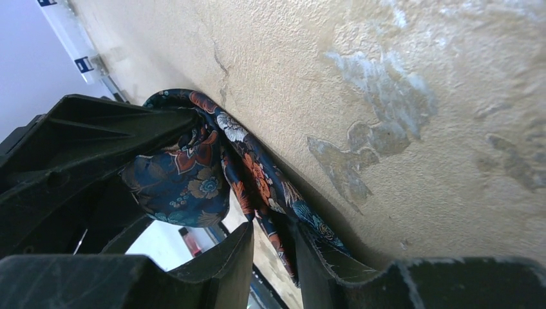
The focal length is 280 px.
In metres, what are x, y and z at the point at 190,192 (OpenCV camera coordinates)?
(-0.050, 0.020, 0.162)

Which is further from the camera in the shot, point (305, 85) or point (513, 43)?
point (305, 85)

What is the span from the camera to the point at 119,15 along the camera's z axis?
249 millimetres

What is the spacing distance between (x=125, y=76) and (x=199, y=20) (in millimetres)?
337

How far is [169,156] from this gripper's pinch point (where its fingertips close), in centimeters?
6.7

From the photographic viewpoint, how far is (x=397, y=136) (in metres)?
0.071

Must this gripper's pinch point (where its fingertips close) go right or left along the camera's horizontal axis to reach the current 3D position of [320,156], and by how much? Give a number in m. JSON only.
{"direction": "right", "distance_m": 0.018}

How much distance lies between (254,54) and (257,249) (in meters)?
0.212

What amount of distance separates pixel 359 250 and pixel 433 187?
0.055m

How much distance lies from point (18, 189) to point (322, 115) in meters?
0.134

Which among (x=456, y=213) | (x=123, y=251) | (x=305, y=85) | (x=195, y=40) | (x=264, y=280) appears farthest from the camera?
(x=264, y=280)

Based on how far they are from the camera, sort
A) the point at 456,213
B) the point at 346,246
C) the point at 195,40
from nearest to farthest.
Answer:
the point at 456,213, the point at 346,246, the point at 195,40

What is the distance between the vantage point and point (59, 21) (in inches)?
19.29

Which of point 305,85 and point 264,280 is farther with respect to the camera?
point 264,280

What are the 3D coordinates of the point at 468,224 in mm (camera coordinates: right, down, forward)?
(46, 16, 67)

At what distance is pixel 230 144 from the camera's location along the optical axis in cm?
16.2

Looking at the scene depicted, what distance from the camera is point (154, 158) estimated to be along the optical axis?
14.9 cm

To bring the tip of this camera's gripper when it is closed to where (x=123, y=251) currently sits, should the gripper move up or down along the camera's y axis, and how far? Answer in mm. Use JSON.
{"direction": "down", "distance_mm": 25}

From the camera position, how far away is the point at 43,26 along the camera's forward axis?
61.8 cm

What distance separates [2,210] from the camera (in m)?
0.116

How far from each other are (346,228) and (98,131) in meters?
0.144

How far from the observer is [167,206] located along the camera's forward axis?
16.3 centimetres

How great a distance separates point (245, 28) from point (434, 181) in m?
0.081

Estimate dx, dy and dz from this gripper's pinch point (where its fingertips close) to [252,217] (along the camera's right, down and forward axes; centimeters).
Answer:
(-1.2, -0.4, 0.6)

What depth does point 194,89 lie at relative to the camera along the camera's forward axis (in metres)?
0.184

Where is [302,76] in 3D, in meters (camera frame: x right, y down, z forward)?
(0.008, -0.026, 0.090)

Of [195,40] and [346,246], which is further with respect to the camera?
[195,40]
